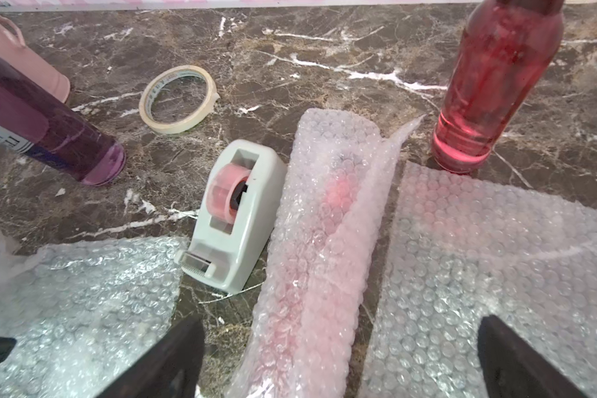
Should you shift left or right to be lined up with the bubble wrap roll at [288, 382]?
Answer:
left
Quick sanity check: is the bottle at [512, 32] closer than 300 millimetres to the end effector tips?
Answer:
yes
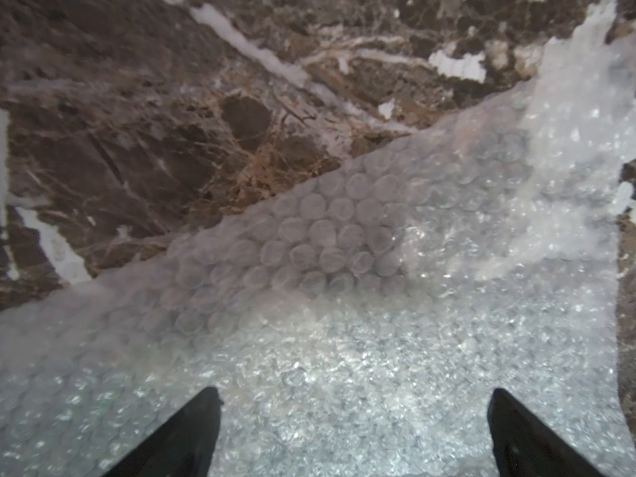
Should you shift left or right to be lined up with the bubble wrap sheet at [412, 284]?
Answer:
right
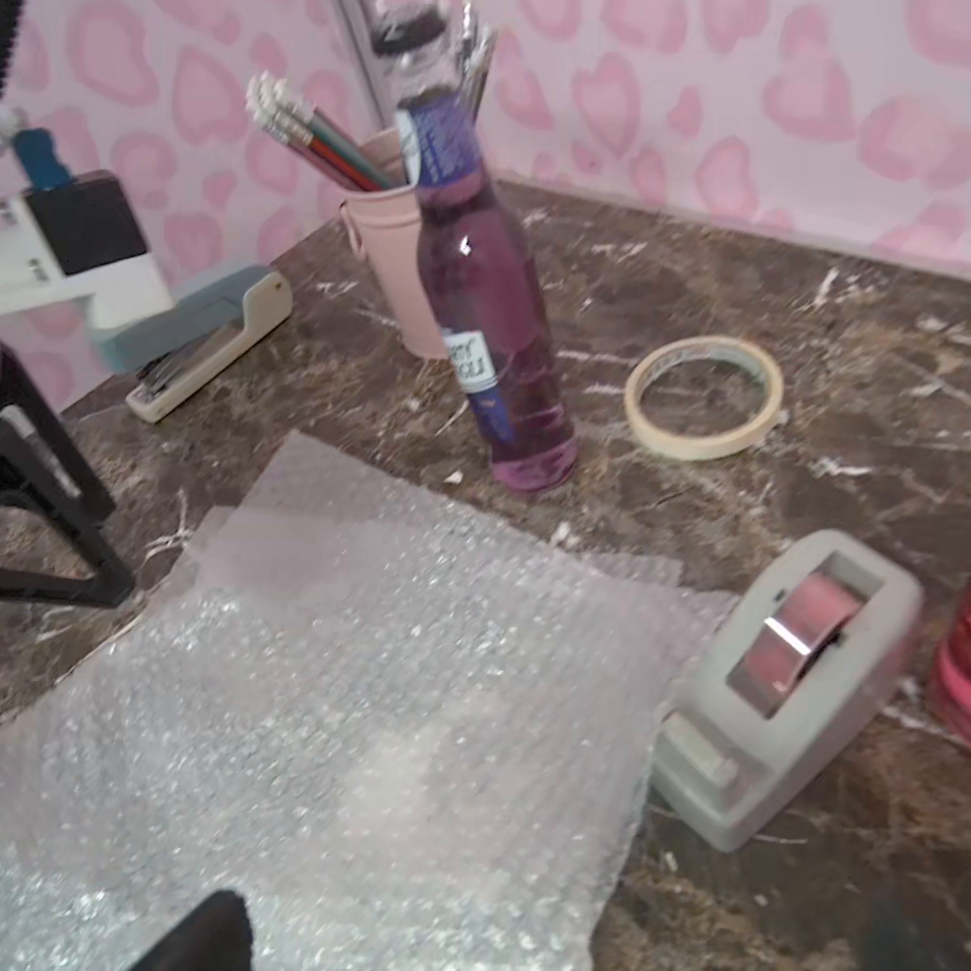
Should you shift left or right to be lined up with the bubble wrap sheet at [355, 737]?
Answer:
left
